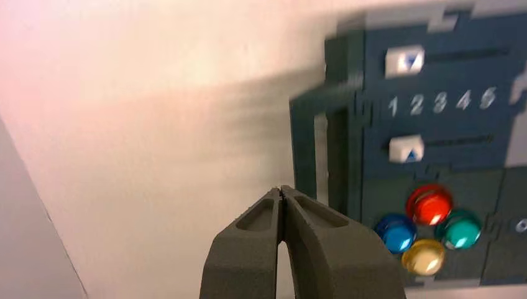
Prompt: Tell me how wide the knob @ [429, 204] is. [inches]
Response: Close to 1.2 in.

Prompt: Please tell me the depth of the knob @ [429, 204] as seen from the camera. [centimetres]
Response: Around 20.1 cm.

